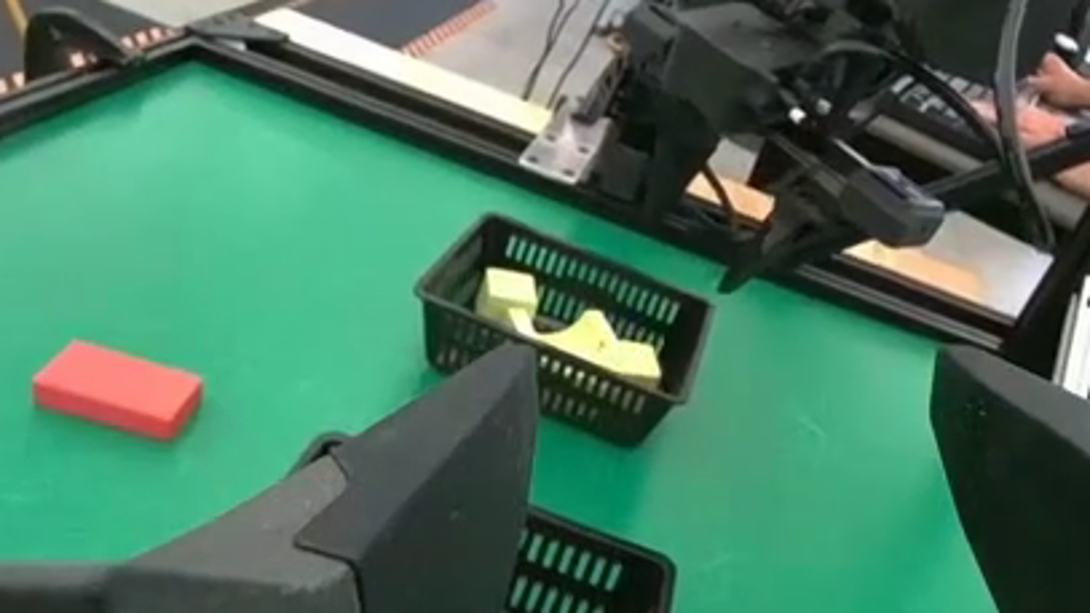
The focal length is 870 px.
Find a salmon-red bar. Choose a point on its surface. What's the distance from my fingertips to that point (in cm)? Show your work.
Where the fingertips would meet: pixel (730, 393), depth: about 11.0 cm
Salmon-red bar: pixel (103, 384), depth: about 39.8 cm
Forward = object depth - fingertip depth = 39.8 - 11.0 = 28.8 cm
Right of the fingertips: about -26.3 cm
Down from the fingertips: about 4.7 cm
Distance = sqrt(forward^2 + right^2 + down^2) = sqrt(28.8^2 + (-26.3)^2 + 4.7^2) = 39.3 cm
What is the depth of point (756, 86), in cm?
34.6
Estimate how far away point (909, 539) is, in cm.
51.8
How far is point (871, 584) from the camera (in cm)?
47.8
